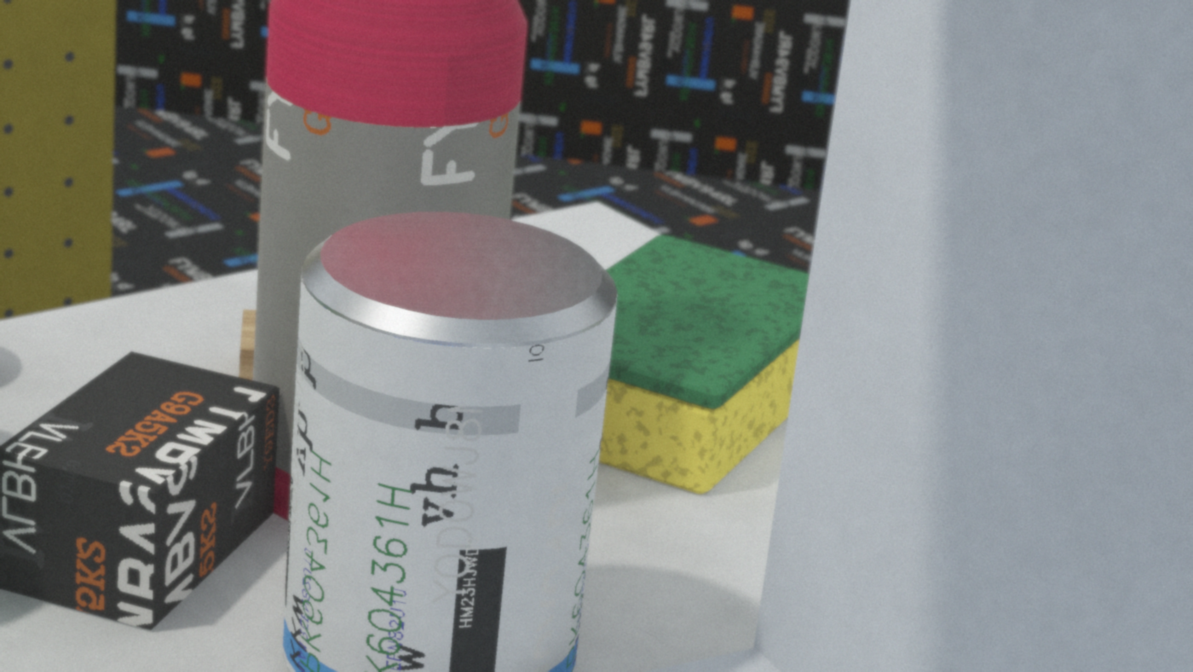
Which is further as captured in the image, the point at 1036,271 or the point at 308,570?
the point at 308,570

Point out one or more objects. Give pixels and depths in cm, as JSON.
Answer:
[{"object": "box", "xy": [136, 488], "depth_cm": 55.4}, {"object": "can", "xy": [444, 446], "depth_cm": 50.2}]

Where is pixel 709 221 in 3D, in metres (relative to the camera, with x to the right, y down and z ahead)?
(0.151, -0.154, 3.007)

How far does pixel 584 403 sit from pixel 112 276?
7.189ft

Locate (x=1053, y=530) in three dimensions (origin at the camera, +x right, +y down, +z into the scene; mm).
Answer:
(93, 40, 457)

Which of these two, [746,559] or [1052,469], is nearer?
[1052,469]

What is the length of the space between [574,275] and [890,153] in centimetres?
8.2

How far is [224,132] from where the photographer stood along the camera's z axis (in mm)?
3135

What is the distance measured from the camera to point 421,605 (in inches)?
20.43

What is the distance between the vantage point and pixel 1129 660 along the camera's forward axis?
0.442 m

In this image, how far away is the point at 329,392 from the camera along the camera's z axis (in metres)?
0.510

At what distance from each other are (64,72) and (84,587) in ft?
3.892

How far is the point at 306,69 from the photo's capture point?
57.7cm

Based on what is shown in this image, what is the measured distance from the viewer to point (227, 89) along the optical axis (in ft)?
10.406

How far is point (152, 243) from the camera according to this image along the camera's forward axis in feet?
8.984

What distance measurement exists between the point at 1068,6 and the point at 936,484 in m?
0.112

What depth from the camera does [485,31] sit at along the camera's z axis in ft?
1.897

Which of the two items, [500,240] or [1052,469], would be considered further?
[500,240]
